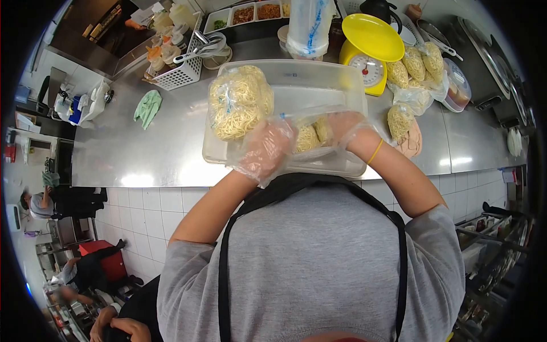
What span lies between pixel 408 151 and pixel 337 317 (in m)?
0.47

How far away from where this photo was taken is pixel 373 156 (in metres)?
0.24

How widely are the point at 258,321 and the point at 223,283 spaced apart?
53mm

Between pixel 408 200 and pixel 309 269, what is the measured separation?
0.21 meters

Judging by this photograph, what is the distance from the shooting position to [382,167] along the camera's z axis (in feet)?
0.78

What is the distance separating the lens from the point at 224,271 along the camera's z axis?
15.5 centimetres

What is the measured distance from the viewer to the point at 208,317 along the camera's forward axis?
0.396ft

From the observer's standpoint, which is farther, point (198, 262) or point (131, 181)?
point (131, 181)

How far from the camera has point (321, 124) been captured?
373 mm

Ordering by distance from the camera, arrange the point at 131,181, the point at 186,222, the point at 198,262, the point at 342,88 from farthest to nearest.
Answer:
the point at 131,181, the point at 342,88, the point at 186,222, the point at 198,262

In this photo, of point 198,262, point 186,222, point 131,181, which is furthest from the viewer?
point 131,181

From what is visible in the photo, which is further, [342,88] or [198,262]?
[342,88]

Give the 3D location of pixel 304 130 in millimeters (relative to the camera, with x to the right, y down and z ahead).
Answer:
(71, -97, 378)

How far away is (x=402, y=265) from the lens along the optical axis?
4.82 inches

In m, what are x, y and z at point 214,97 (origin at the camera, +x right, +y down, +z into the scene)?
(-0.115, -0.151, 0.309)

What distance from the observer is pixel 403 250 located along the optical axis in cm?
13.5

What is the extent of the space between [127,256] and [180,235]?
2.53 metres

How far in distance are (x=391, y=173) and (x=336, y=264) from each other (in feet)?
0.57

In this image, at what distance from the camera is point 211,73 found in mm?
502

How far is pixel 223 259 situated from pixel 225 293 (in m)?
0.04

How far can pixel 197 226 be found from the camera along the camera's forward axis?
275 mm

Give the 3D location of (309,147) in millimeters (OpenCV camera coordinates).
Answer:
(80, -58, 376)

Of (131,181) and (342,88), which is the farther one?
(131,181)
